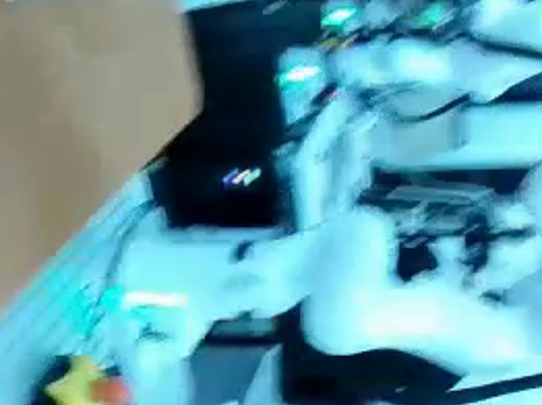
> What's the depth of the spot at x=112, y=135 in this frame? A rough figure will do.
0.90 metres
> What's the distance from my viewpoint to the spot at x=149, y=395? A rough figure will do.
1.17 metres
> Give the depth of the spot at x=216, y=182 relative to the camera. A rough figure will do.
2.70 metres
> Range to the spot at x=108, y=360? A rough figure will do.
1.05 metres
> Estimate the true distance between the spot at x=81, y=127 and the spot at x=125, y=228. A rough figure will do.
0.32 metres
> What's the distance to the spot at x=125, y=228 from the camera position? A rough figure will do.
1.12 metres
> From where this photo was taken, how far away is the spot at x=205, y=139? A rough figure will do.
2.15 metres
